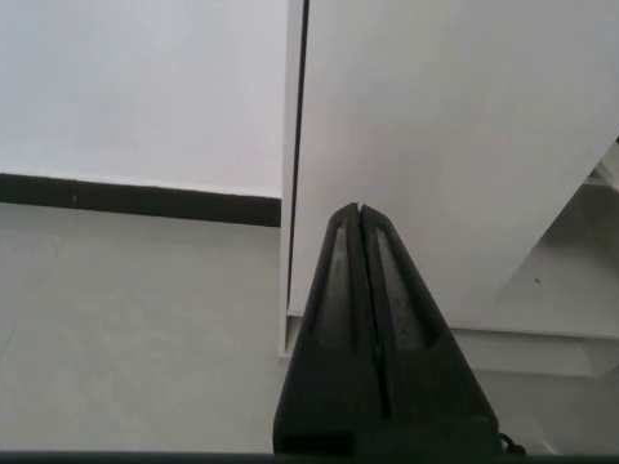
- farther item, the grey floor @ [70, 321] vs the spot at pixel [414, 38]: grey floor @ [70, 321]
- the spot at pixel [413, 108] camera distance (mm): 272
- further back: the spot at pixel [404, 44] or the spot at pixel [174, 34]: spot at pixel [174, 34]
